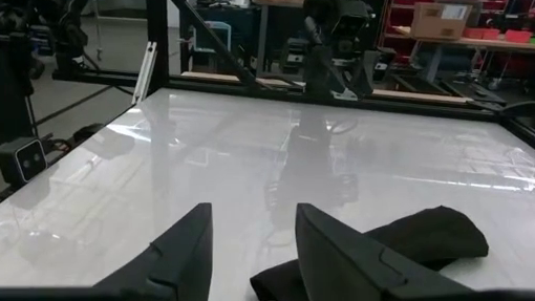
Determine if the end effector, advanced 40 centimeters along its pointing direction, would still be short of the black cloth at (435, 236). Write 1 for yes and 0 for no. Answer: 0
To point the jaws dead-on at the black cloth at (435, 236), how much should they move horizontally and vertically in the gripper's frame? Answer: Right: 18.4 centimeters, then down: 11.8 centimeters.
